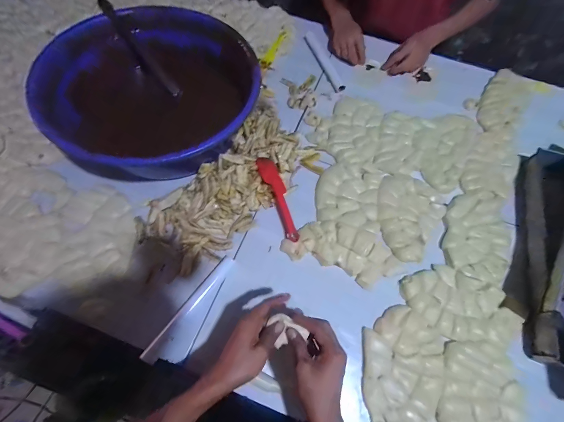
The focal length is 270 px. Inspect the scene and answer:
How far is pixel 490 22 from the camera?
3.282 feet

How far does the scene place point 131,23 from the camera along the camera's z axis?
2.034ft

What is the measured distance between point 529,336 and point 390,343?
0.880 feet

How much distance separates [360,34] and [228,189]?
0.574m

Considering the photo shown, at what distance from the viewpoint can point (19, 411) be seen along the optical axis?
116.6 centimetres

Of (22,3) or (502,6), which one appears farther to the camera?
(502,6)

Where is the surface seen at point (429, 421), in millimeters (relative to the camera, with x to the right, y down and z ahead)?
(240, 344, 446)

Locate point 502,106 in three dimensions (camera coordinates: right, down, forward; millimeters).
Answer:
(600, -285, 745)

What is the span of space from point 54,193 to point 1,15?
58.7 cm

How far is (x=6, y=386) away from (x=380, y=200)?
1.768 m

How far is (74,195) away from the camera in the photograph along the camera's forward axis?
56.2cm

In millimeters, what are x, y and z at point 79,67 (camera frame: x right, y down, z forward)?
(-417, -296, 566)

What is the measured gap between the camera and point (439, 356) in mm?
484

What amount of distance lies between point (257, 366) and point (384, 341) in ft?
0.828

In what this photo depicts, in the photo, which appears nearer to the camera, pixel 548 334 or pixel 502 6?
pixel 548 334

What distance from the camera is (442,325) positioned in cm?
50.5

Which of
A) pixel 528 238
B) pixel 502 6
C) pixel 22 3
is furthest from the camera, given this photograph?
pixel 502 6

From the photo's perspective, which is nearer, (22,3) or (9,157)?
(9,157)

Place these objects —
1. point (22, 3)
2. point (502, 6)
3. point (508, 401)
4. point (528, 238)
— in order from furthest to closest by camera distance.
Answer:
point (502, 6) > point (22, 3) > point (528, 238) > point (508, 401)

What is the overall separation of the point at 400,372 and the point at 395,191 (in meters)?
0.356

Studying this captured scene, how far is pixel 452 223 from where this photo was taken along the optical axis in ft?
1.975

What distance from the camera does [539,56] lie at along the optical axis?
1038 mm

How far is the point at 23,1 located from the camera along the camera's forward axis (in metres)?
0.778
